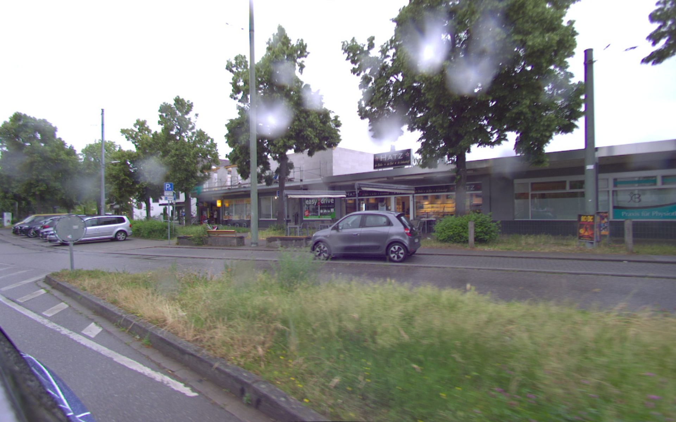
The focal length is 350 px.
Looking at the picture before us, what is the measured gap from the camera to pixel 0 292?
7.23 m

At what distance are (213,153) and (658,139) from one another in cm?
2785

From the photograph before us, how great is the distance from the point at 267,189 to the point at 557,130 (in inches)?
906

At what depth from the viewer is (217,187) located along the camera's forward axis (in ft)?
124

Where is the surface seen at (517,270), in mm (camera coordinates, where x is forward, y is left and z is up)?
(8651, -4534, -1452)

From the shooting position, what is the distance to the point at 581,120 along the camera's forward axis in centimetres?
1325

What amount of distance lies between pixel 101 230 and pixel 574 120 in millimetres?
25264

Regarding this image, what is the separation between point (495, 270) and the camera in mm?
8833

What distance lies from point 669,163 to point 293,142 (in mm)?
16911

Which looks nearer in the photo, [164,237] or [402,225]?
[402,225]

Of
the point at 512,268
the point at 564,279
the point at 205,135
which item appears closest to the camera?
the point at 564,279

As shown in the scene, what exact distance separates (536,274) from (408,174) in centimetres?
1324

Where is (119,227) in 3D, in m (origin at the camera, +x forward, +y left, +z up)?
(22.50, 13.65, -1.07)

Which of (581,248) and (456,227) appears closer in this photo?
(581,248)

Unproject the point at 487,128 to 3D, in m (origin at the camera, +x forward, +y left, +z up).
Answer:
(13.03, -5.73, 2.94)

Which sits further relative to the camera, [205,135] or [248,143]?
[205,135]

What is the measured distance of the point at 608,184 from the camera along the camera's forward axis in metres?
15.9

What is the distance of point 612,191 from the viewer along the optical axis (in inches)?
625

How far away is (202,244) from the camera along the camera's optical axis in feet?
56.4

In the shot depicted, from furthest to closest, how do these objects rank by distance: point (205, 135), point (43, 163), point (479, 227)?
point (43, 163) > point (205, 135) > point (479, 227)

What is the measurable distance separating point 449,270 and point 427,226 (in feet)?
42.2

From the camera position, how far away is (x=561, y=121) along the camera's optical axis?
1240cm

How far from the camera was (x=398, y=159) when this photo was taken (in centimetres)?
2190
